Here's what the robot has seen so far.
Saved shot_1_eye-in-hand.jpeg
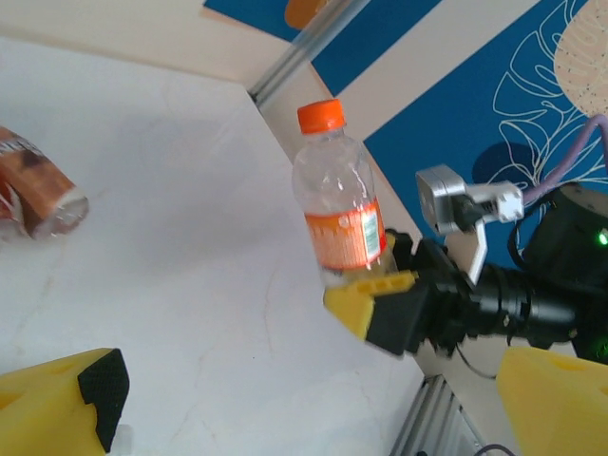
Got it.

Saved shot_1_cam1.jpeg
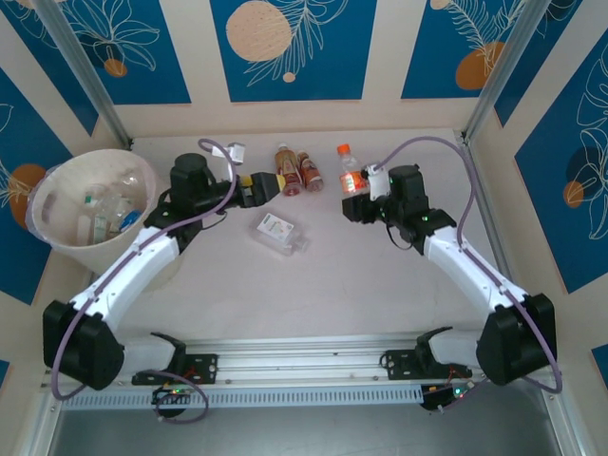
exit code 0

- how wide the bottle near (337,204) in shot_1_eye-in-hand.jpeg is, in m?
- Something like 0.05m.
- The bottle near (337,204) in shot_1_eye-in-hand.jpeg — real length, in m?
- 0.12m.
